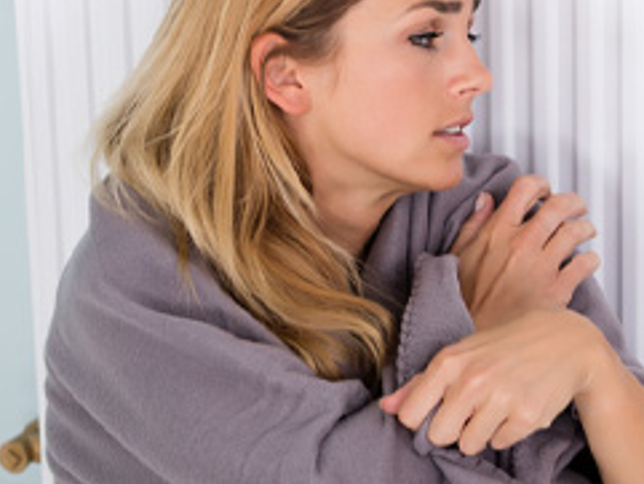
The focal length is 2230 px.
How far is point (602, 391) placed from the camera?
1.49 m

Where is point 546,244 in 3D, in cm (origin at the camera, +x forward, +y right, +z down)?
(161, 16, 0)

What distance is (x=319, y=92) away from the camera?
154 centimetres

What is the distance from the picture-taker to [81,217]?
188 cm

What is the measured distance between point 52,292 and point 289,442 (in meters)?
0.53

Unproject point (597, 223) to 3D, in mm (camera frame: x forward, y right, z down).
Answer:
(1716, 213, -14)

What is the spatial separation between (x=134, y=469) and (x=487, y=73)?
36 centimetres

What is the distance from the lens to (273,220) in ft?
5.12

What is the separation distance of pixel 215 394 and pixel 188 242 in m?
0.12

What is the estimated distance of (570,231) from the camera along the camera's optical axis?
1603mm

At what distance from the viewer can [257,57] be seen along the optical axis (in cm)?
153

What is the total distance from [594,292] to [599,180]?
120mm

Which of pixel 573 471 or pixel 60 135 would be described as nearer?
pixel 573 471

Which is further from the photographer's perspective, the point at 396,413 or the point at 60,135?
the point at 60,135

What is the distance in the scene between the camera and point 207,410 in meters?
1.46

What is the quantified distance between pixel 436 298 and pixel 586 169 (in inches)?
9.5

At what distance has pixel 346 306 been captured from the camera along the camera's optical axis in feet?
5.06

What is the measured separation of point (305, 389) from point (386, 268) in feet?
0.56

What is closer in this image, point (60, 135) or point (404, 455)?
point (404, 455)

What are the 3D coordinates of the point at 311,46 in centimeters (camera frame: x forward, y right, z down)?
(152, -1, -13)

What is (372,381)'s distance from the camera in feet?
5.11
